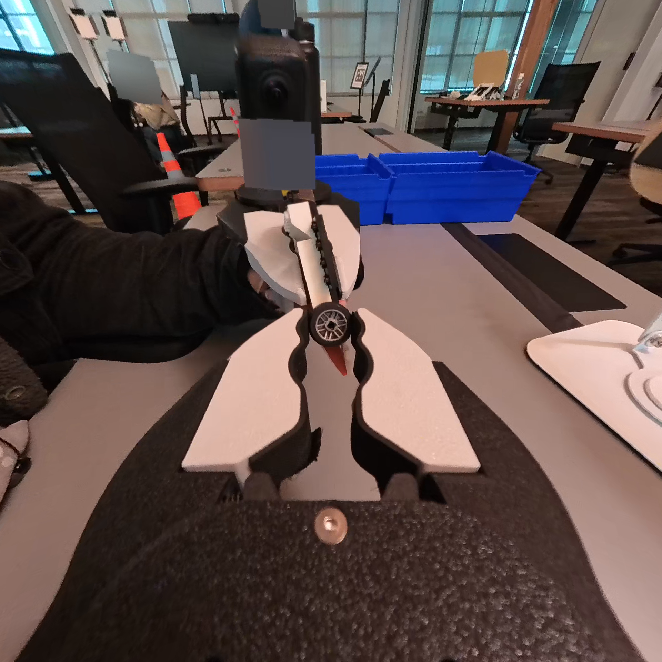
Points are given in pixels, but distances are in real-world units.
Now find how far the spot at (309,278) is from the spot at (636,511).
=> 28.1 cm
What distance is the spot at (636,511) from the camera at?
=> 19.7 cm
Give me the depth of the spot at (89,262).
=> 28.9 cm
